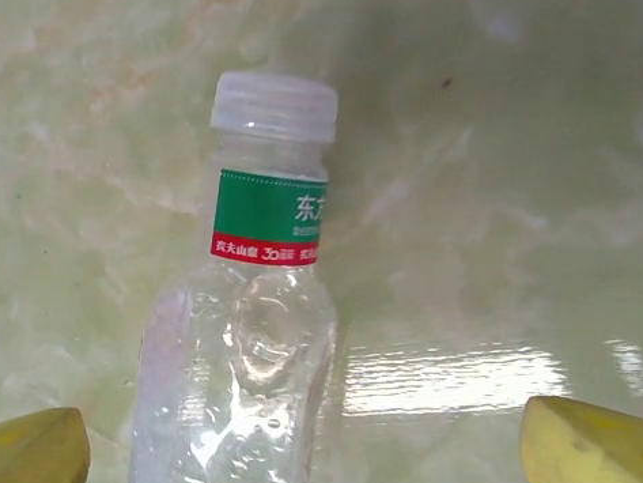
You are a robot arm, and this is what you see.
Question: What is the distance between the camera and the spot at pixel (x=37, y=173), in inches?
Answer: The depth of the spot at pixel (x=37, y=173) is 9.1 in.

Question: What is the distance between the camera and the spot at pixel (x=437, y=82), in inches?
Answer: The depth of the spot at pixel (x=437, y=82) is 7.4 in.

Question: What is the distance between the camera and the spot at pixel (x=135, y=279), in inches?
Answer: The depth of the spot at pixel (x=135, y=279) is 8.9 in.

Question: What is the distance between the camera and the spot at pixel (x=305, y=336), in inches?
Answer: The depth of the spot at pixel (x=305, y=336) is 7.1 in.

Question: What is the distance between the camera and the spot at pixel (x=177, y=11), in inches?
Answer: The depth of the spot at pixel (x=177, y=11) is 8.1 in.

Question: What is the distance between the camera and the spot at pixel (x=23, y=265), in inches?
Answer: The depth of the spot at pixel (x=23, y=265) is 9.4 in.

